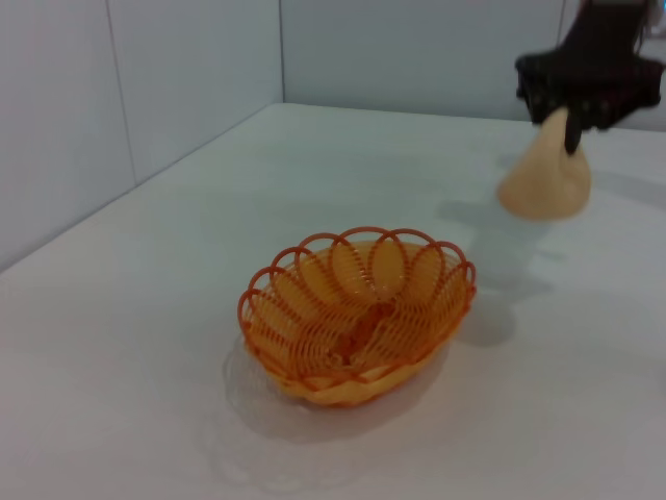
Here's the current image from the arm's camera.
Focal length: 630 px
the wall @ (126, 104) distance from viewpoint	22.9 inches
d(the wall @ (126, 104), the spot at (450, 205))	12.2 inches
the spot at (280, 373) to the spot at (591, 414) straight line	6.6 inches
